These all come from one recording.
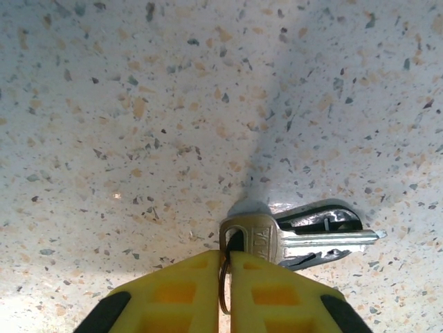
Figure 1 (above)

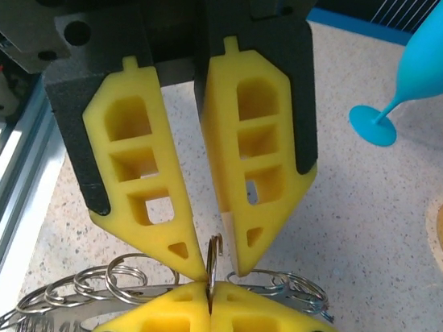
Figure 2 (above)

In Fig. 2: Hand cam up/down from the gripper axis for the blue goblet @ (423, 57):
Up
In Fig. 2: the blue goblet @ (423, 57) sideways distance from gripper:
23 cm right
